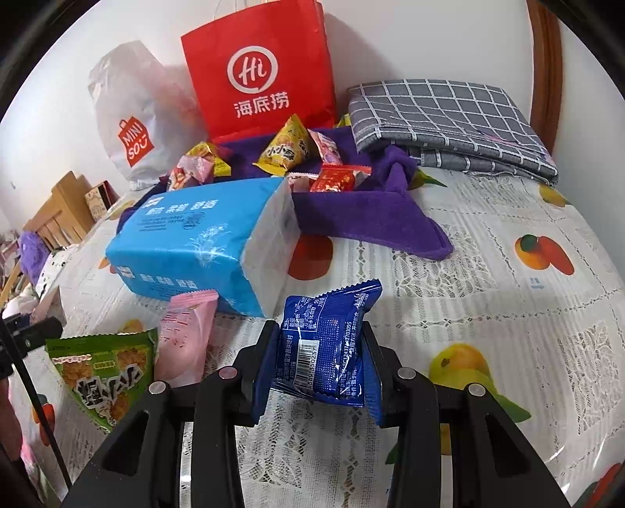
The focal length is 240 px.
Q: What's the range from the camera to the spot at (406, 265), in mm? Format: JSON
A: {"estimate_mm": 166}
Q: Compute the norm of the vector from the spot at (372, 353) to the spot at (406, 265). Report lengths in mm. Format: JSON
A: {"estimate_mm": 95}
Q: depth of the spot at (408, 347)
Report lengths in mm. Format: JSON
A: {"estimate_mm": 124}
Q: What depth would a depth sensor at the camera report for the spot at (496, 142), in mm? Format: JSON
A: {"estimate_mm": 230}
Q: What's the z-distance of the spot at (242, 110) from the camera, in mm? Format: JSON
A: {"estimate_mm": 321}
